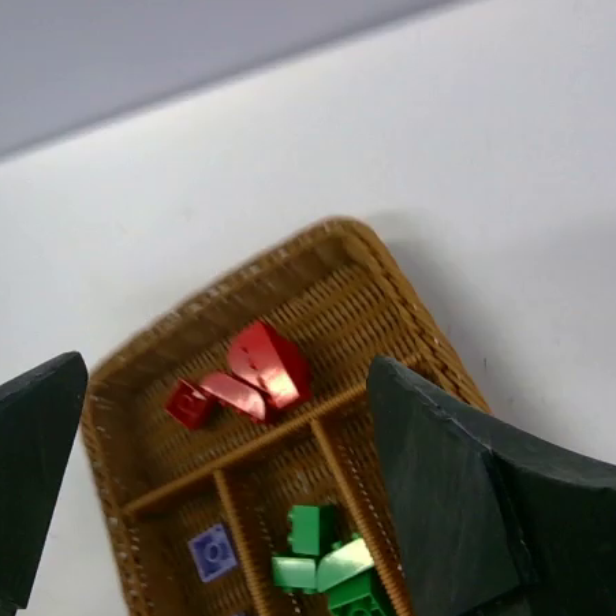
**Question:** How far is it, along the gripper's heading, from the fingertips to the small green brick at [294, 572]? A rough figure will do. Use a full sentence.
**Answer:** Along where the gripper points, the separation between its tips and the small green brick at [294, 572] is 10 millimeters.

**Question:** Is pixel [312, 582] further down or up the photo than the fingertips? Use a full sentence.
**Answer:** Pixel [312, 582] is further down in the photo.

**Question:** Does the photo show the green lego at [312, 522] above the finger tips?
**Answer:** No.

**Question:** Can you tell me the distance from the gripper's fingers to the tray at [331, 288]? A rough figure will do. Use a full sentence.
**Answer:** Measured at the fingertips, my distance to the tray is 305 millimeters.

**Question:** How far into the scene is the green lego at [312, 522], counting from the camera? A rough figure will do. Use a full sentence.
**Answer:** From the viewpoint of this photo, the green lego at [312, 522] is 371 millimeters away.

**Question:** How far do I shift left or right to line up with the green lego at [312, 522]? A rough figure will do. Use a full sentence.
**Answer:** To be in line with the green lego at [312, 522], the fingertips should slide 53 millimeters to the right.

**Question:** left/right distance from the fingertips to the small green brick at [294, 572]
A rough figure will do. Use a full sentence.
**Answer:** With respect to the gripper tips, the lateral displacement of the small green brick at [294, 572] is 40 millimeters to the right.

